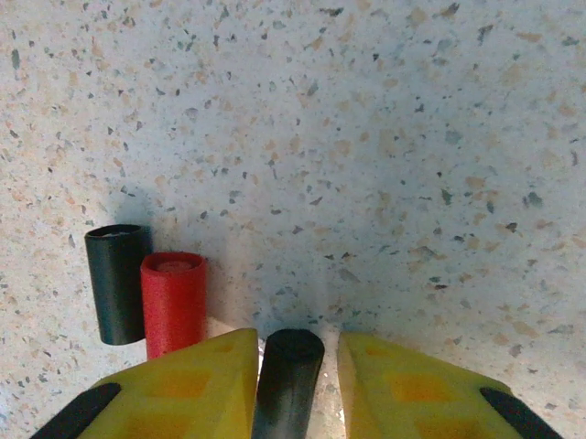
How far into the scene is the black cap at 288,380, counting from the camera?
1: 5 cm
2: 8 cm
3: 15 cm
2
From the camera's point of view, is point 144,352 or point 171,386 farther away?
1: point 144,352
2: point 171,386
1
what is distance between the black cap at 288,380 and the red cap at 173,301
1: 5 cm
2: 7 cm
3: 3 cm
3
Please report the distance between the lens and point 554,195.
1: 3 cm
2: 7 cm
2
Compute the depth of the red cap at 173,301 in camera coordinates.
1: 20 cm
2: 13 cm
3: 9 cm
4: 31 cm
3
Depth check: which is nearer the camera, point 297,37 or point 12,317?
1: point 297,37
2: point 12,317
1
